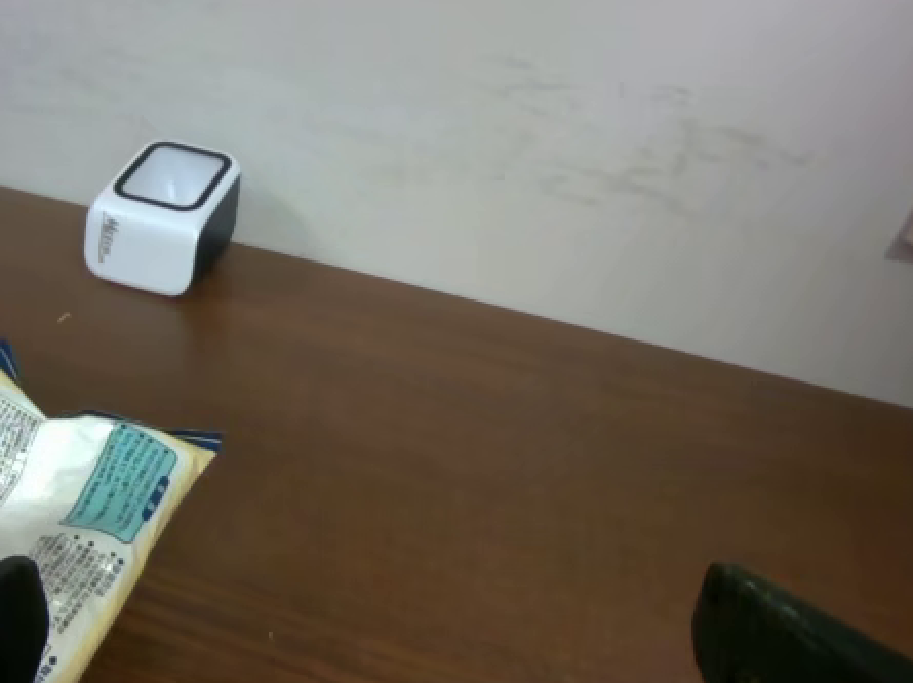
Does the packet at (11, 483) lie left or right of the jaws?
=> Left, no doubt.
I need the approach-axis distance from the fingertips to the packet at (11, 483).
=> Still 16.4 cm.
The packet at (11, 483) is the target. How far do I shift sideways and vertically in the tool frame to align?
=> It's 15.5 cm to the left and 10.0 cm down in the gripper's frame.
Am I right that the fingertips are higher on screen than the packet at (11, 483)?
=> No.
